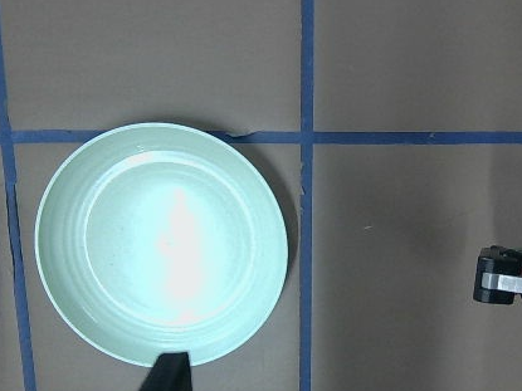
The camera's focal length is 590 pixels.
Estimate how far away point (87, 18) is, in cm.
44.3
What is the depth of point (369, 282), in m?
0.49
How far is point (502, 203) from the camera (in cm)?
47.7
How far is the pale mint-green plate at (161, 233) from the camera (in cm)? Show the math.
Real size: about 19.4 cm
Opposite edges: (35, 244), (286, 244)
Apparent size = 286 - 35 = 251 px
Depth = focal length * real size / apparent size = 590 * 19.4 / 251 = 45.6 cm
